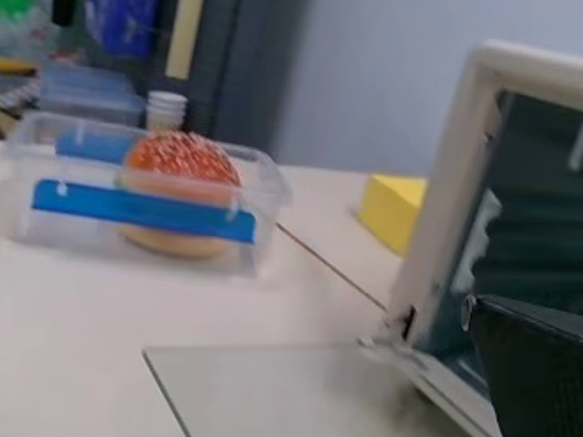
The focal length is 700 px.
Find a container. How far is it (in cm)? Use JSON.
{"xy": [66, 198], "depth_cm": 45.2}
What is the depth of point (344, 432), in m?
0.337
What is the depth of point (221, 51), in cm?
102.7
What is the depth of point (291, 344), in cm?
42.0
